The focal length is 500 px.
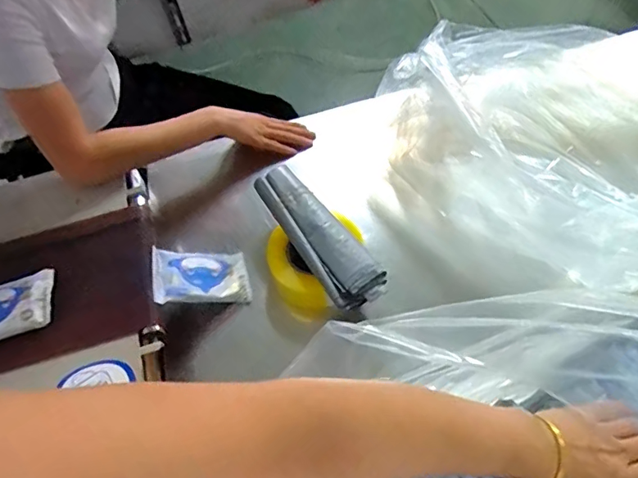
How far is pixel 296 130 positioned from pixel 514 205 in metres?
0.392

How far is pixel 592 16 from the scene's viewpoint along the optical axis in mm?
2308

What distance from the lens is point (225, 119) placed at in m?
0.815

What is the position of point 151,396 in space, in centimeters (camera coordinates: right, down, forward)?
(-8.3, 7.8, 24.8)

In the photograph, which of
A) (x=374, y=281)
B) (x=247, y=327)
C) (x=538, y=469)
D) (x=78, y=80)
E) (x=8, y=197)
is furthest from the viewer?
(x=78, y=80)

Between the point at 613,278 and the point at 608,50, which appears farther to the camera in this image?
the point at 608,50

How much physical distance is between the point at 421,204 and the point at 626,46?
1.877 feet

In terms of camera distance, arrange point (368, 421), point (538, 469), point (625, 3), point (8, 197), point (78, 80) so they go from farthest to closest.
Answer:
1. point (625, 3)
2. point (78, 80)
3. point (8, 197)
4. point (538, 469)
5. point (368, 421)

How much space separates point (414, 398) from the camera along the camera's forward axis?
344 millimetres

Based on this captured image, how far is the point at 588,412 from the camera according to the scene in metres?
0.457

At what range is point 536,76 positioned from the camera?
2.890 feet

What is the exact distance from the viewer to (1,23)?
2.389 feet

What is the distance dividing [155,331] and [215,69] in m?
1.648

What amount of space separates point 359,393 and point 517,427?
0.133 meters

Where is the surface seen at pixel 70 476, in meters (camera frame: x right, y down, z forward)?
(-0.102, 0.098, 0.205)

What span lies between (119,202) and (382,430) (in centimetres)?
58.6

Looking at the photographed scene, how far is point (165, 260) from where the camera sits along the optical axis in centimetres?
70.6

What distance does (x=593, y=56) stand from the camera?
3.291ft

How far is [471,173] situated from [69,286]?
1.940 ft

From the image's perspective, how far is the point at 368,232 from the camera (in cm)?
86.1

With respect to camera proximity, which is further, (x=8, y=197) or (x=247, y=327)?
(x=8, y=197)

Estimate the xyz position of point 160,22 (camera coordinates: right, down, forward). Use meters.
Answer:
(-0.396, -0.540, 1.247)

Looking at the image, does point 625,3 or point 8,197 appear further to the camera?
point 625,3
